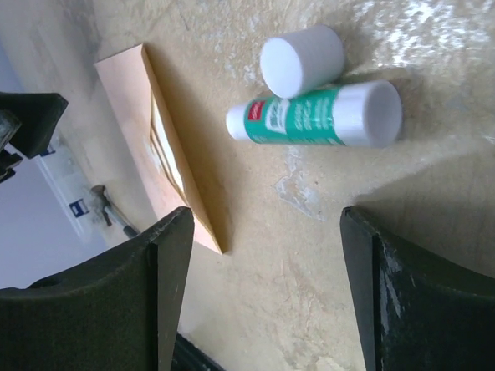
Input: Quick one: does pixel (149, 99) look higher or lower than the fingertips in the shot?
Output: In the shot, pixel (149, 99) appears higher than the fingertips.
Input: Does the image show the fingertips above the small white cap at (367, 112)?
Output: No.
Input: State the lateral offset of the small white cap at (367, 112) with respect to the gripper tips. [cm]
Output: About 2.9 cm right, I think.
